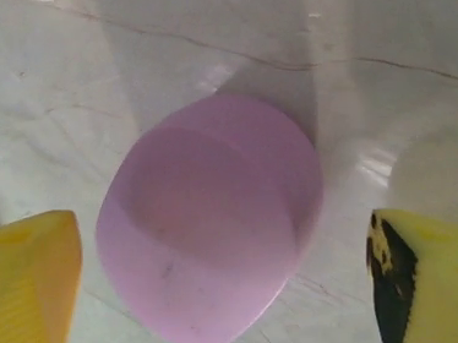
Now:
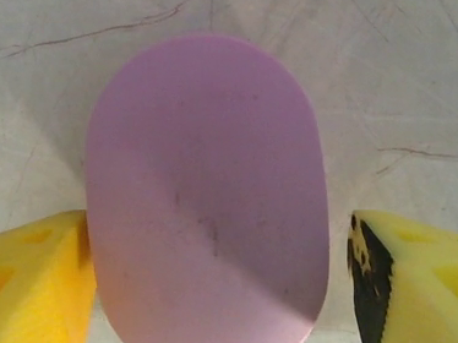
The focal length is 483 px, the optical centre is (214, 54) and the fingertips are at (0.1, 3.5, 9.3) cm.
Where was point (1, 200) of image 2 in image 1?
[128, 130]
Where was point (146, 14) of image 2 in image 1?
[275, 57]
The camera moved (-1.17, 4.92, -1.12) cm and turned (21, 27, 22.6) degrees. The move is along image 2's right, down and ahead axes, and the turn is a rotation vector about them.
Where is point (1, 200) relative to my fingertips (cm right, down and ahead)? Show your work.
In image 1: (128, 130)
Lens distortion: small
Without the rotation = (128, 130) rotated by (-21, -27, -22.6) degrees = (-88, 474)
Parallax in y = 474 - 200 = 274 px
Pixels from centre = 474 - 54 = 420 px
Depth = (focal length × move down - pixels from centre × move ahead) / parallax = (483 × 4.92 - 420 × (-1.12)) / 274 = (2376.36 - (-470.4)) / 274 = 2846.76 / 274 = 10.4 cm
Right of the camera = (x - centre x) × depth / focal length = (1 - 214) × 10.4 / 483 = -4.6 cm
Down from the camera = (y - centre y) × depth / focal length = (200 - 54) × 10.4 / 483 = 3.1 cm
From the fingertips = (right, down, depth) - fingertips = (-4.6, 3.1, 10.4) - (0.1, 3.5, 9.3) = (-4.7, -0.4, 1.1) cm
Between the fingers? maybe
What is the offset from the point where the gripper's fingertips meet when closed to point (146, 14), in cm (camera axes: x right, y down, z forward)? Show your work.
In image 1: (275, 57)
Lens distortion: small
Without the rotation = (275, 57) rotated by (-21, -27, -22.6) degrees = (75, 268)
Parallax in y = 268 - 14 = 254 px
Pixels from centre = 268 - 54 = 214 px
Depth = (focal length × move down - pixels from centre × move ahead) / parallax = (483 × 4.92 - 214 × (-1.12)) / 254 = (2376.36 - (-239.68)) / 254 = 2616.04 / 254 = 10.3 cm
Right of the camera = (x - centre x) × depth / focal length = (146 - 214) × 10.3 / 483 = -1.5 cm
Down from the camera = (y - centre y) × depth / focal length = (14 - 54) × 10.3 / 483 = -0.9 cm
From the fingertips = (right, down, depth) - fingertips = (-1.5, -0.9, 10.3) - (0.1, 3.5, 9.3) = (-1.6, -4.4, 1.0) cm
Between the fingers? no
